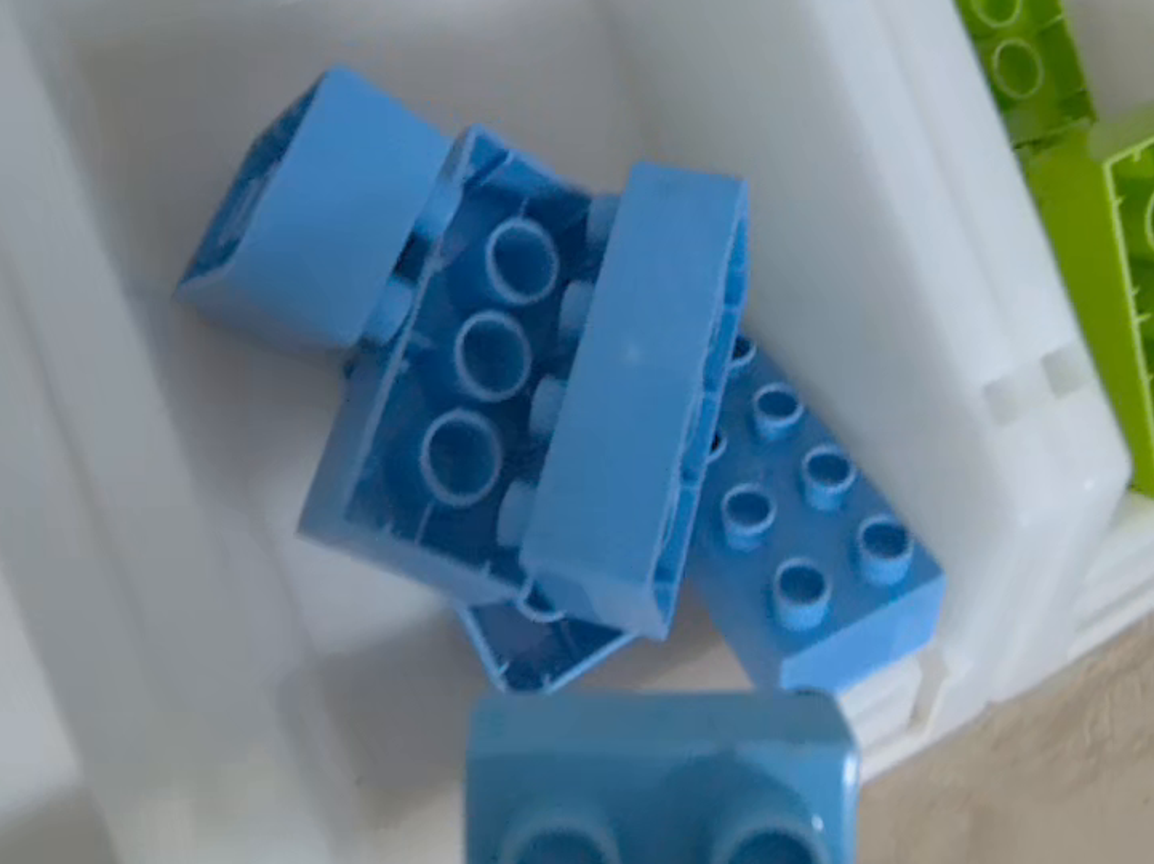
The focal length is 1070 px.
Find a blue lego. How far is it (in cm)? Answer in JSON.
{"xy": [821, 581], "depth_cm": 17.0}
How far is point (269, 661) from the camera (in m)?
0.129
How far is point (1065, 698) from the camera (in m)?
0.244
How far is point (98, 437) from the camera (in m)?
0.124
